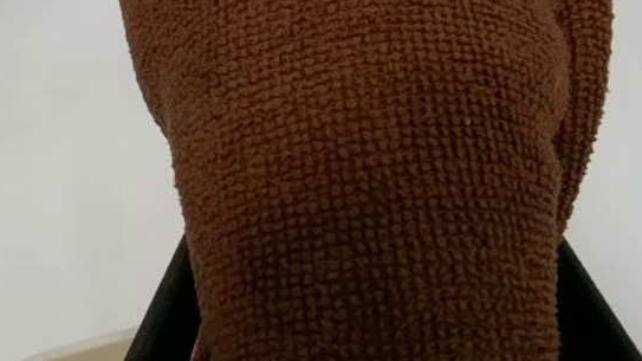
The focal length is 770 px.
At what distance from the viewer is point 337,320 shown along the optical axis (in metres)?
0.066

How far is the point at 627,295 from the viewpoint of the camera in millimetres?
335

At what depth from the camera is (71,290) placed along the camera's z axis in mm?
310

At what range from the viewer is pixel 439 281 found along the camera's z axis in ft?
0.218

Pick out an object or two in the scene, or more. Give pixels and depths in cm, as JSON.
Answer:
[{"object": "towel", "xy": [360, 162], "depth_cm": 6.6}]

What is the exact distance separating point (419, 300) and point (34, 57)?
1.112 feet

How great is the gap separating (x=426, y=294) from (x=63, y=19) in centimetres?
35.1

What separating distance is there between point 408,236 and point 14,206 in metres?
0.295

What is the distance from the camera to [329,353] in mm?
67

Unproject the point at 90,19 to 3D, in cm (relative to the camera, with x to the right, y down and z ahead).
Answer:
(-11.3, -7.8, 37.9)

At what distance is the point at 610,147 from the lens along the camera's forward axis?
0.372 meters

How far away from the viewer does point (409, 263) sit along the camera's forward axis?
6.6cm

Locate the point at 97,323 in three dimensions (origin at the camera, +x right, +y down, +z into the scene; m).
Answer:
(-0.091, 0.058, 0.305)

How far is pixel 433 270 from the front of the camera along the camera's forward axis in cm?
6.6
